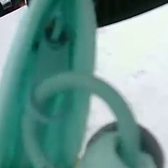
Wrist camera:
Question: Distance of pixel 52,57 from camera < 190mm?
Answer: Yep.

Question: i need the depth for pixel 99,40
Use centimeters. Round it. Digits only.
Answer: 48

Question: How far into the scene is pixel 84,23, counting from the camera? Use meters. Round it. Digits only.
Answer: 0.11

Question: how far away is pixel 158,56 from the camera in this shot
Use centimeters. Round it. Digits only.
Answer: 43

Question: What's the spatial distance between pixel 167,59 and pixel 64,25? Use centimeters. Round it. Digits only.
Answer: 34

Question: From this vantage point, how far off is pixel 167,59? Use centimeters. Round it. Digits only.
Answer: 43

